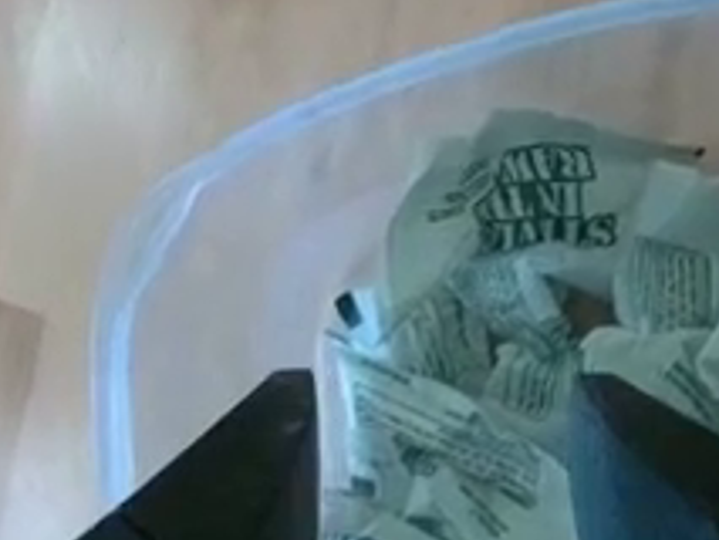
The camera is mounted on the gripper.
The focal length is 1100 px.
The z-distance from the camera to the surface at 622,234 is 16.7 centimeters.
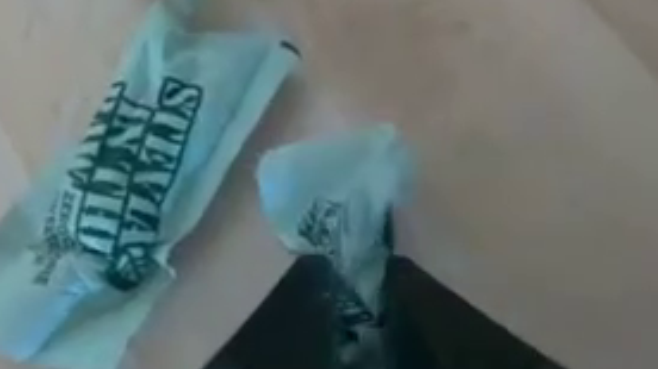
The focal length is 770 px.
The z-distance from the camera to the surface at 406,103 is 12.1 centimeters.
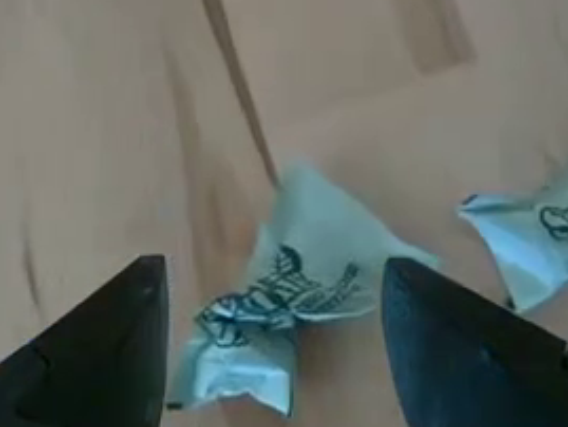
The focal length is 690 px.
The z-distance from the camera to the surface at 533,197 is 12.4 centimeters.
